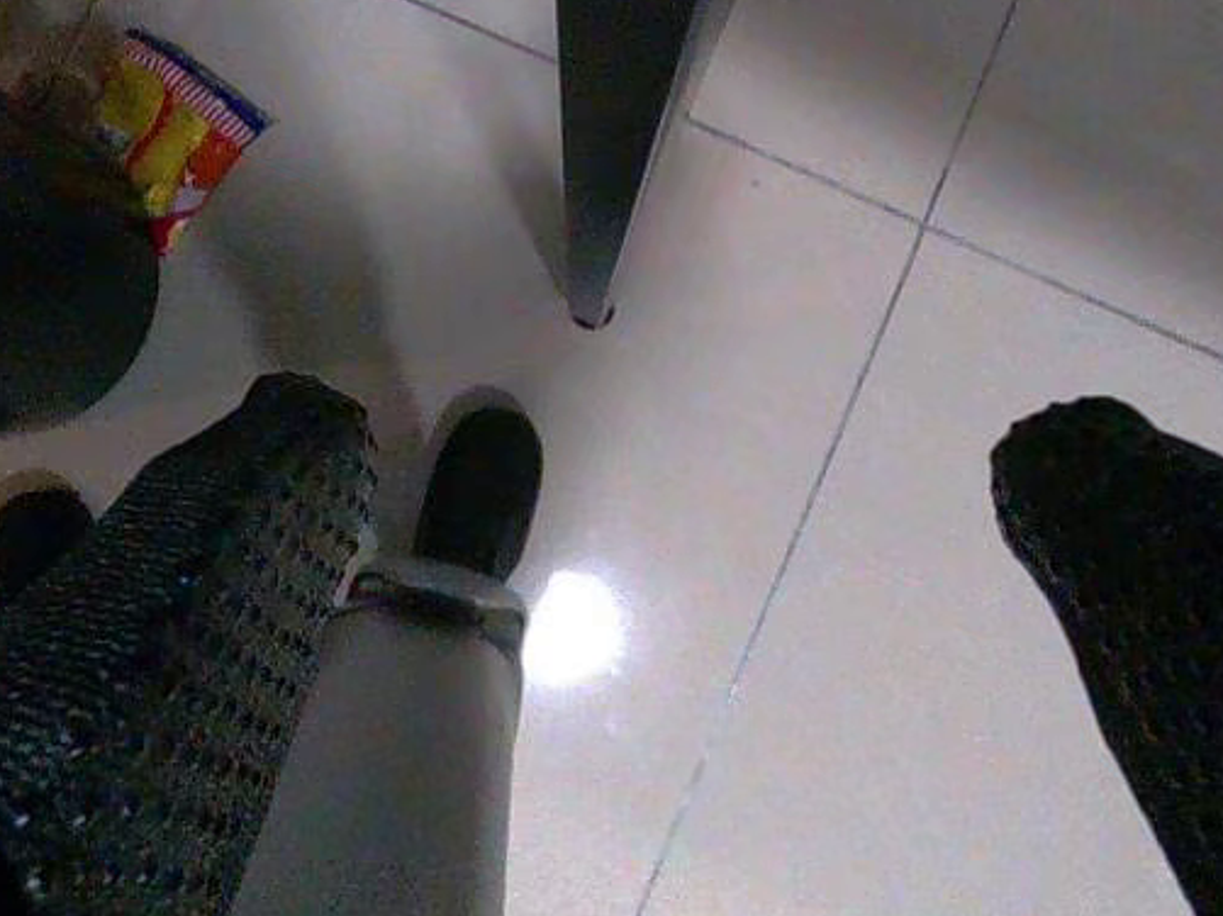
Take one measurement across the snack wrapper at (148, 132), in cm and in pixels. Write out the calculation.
True size ~ 8.4 cm
Edge pixels: (104, 97), (215, 185)
Apparent size = sqrt((215 - 104)**2 + (185 - 97)**2) = 142 px
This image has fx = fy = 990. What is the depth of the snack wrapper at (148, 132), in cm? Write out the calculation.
Distance = focal length * true size / apparent size = 990 * 8.4 / 142 = 58.6 cm
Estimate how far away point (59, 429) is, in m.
0.60
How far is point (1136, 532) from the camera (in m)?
0.08
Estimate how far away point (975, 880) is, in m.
0.61
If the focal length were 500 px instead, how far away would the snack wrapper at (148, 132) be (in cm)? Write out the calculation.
Distance = focal length * true size / apparent size = 500 * 8.4 / 142 = 29.6 cm
